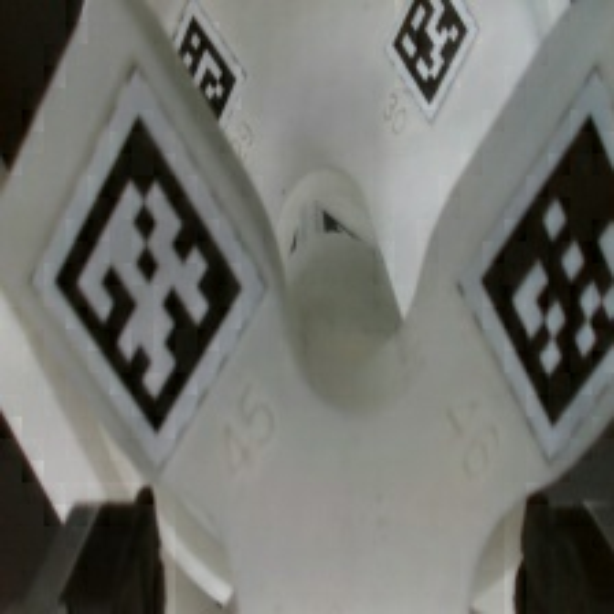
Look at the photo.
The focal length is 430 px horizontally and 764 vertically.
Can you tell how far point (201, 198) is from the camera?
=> 6.3 centimeters
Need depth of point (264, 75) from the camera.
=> 16.9 centimeters
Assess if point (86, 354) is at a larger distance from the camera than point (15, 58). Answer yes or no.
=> no
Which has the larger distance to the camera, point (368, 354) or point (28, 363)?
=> point (28, 363)
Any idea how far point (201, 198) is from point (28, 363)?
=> 14.1 centimeters
